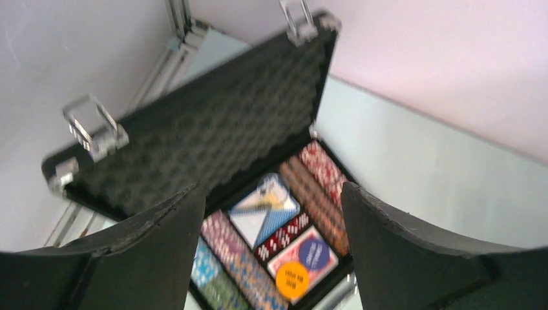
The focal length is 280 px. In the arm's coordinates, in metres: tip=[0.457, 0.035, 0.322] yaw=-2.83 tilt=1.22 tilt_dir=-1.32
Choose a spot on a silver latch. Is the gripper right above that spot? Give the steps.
Silver latch: at (109, 139)
Where the gripper would land: (243, 229)
Offset right in the image ≈ -0.112 m
Offset up in the image ≈ 0.048 m
Image right, in the arm's axes = (cos(yaw), sin(yaw)) = (cos(-2.83), sin(-2.83)) = (-0.952, -0.307)
Image up, in the arm's axes = (-sin(yaw), cos(yaw)) = (0.307, -0.952)
Move = offset right × image right + offset up × image up = -0.112 × (-0.952, -0.307) + 0.048 × (0.307, -0.952) = (0.121, -0.011) m
New position = tip + move = (0.457, 0.035) + (0.121, -0.011) = (0.578, 0.024) m
Length of the move = √(0.121² + (-0.011)²) = 0.121 m
Lined up (within 0.02 m)? 0.121 ≥ 0.02, so no
